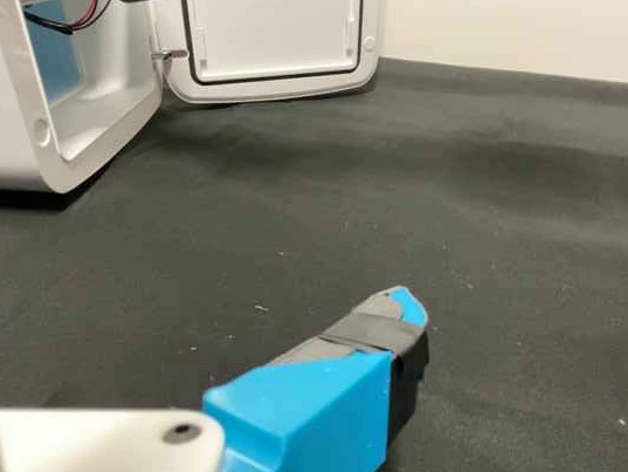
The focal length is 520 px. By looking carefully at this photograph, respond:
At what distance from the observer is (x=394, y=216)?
0.295 m

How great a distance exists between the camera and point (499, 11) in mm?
645

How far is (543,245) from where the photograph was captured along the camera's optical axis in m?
0.267

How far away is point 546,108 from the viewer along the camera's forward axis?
505 mm

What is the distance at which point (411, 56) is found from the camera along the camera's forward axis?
2.309ft

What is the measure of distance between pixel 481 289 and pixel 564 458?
0.290 ft

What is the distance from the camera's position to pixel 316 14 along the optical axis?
0.553 m

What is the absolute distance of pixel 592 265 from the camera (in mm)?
251

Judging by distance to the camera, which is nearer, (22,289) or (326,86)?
(22,289)

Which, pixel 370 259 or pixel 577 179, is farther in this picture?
pixel 577 179

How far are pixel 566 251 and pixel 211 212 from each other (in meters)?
0.189

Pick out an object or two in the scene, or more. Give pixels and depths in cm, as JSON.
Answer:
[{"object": "incubator", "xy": [84, 122], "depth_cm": 36.7}, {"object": "open door", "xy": [271, 28], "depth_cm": 52.9}]

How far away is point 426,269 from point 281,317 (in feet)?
0.253

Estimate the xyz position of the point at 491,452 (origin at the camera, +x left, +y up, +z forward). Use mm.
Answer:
(-54, -65, 156)

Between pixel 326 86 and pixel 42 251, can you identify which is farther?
pixel 326 86

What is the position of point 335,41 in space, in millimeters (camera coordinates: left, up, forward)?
(-23, 212, 582)

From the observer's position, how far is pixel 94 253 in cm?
25.4

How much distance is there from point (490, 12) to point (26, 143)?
0.572 metres
